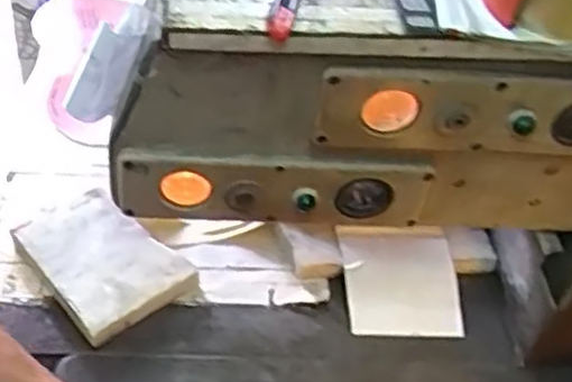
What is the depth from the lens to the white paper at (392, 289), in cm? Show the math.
Edges: (344, 282), (458, 282)
Actual size across the line of sight ≈ 10.4 cm
Size in the image = 458 - 344 = 114 px
Focal length ≈ 740 px
Depth = focal length · actual size / size in the image = 740 · 10.4 / 114 = 67.5 cm
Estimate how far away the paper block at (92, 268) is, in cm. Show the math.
Edges: (61, 204), (148, 316)
Actual size across the line of sight ≈ 13.0 cm
Size in the image = √((148 - 61)² + (316 - 204)²) = 142 px
Depth = focal length · actual size / size in the image = 740 · 13.0 / 142 = 67.7 cm
